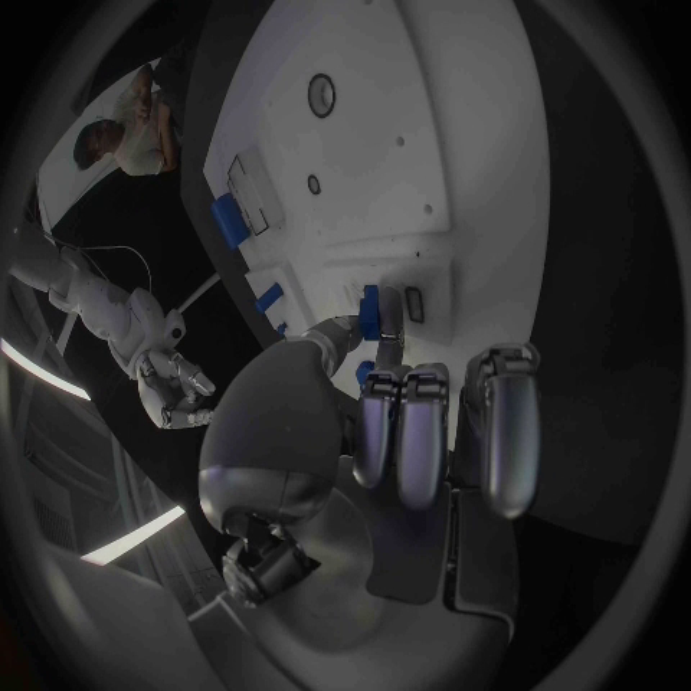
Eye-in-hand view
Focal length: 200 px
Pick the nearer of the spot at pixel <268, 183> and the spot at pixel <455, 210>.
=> the spot at pixel <455, 210>
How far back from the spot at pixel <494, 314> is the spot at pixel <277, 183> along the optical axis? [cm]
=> 5.4 cm
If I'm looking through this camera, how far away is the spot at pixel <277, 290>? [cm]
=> 23.4 cm
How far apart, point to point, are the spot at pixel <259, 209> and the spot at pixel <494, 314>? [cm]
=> 20.3 cm
